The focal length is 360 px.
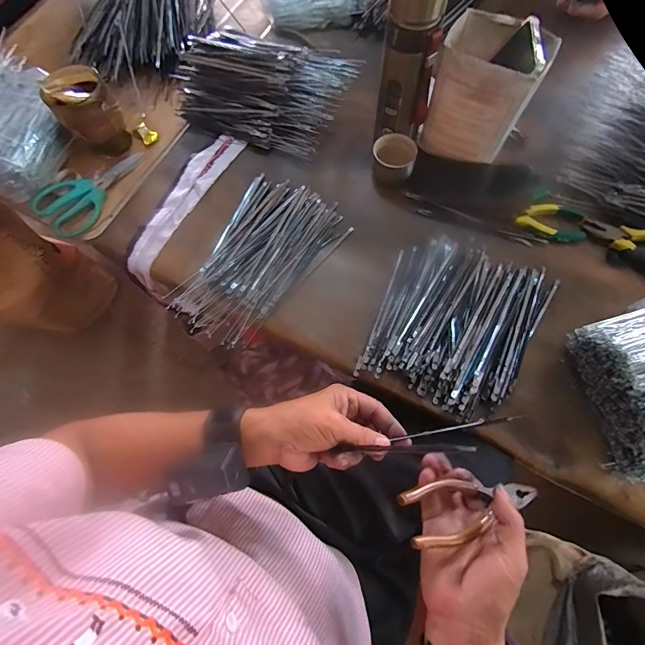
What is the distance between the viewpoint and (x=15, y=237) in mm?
858

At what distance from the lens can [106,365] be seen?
1.182 m

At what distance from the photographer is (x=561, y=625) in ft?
1.481

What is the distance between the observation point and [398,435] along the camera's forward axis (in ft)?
1.088

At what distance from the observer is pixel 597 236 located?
1.644 ft

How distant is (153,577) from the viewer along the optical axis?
0.774ft

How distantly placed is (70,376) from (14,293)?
338mm

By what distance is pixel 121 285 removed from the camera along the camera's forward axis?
4.070ft

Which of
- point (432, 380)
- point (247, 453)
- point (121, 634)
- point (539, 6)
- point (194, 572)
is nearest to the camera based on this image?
point (121, 634)

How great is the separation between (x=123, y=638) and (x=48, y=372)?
1251 mm

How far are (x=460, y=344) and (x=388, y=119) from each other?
0.341 m

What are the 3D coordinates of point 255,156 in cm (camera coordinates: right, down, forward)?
(-11.3, -28.0, 59.6)

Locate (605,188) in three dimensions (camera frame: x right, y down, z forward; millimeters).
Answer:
(395, -188, 495)

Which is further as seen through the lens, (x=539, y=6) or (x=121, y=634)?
(x=539, y=6)

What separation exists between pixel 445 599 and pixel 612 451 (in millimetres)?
268

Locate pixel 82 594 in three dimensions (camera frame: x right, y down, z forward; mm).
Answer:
(-134, 152, 203)

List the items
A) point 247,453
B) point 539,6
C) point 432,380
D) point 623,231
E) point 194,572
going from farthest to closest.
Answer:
point 539,6
point 623,231
point 432,380
point 247,453
point 194,572

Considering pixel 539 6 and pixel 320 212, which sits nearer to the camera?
pixel 320 212

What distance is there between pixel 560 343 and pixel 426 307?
0.181 m

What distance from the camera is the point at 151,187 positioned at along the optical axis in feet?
1.922

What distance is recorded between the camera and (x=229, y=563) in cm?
29.2

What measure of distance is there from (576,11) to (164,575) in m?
0.970
